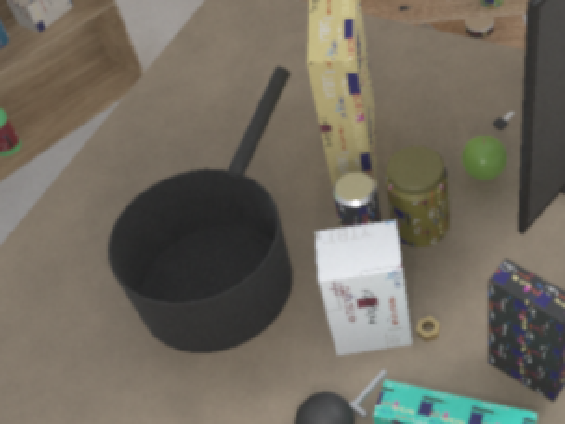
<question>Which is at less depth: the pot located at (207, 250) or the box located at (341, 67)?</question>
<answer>Weighing the pot located at (207, 250) against the box located at (341, 67) for camera distance, the nearer is the box.</answer>
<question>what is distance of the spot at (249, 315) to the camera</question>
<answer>The camera is separated from the spot at (249, 315) by 44.1 inches.</answer>
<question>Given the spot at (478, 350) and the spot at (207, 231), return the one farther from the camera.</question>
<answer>As for the spot at (478, 350) and the spot at (207, 231), the farther away is the spot at (207, 231).</answer>
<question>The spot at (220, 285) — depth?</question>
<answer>The spot at (220, 285) sits 47.7 inches from the camera.</answer>
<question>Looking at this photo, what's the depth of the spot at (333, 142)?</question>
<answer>From where the picture was taken, the spot at (333, 142) is about 45.3 inches away.</answer>
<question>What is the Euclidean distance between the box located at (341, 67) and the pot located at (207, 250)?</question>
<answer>The distance from the box located at (341, 67) to the pot located at (207, 250) is 13.2 inches.</answer>
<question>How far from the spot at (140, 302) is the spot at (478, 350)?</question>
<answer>The spot at (478, 350) and the spot at (140, 302) sit about 15.6 inches from each other.</answer>
